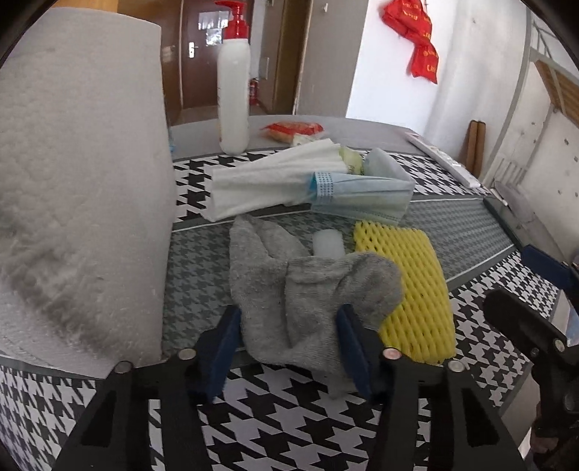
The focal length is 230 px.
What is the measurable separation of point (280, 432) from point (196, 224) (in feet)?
0.529

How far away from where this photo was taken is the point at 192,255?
156 millimetres

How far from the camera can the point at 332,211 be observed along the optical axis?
0.635 ft

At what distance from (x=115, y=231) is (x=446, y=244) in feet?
0.861

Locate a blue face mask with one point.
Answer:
(361, 198)

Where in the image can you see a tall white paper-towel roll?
(75, 184)

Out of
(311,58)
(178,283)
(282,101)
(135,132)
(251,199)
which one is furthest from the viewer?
(282,101)

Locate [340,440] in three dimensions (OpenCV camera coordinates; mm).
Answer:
(27, 105, 81)

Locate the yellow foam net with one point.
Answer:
(409, 285)

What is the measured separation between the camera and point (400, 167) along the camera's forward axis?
0.654ft

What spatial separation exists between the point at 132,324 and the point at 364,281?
119 millimetres

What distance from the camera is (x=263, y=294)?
121mm

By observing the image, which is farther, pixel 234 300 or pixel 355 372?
pixel 234 300

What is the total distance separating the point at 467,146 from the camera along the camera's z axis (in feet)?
5.299

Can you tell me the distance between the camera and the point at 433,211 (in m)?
0.234

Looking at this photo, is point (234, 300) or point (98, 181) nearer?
point (98, 181)

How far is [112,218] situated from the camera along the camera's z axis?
2.85 inches

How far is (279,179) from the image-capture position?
0.538 feet

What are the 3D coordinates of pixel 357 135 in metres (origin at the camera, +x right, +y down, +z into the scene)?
(0.121, -0.179, 0.370)

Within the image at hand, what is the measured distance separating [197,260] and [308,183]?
10.0cm
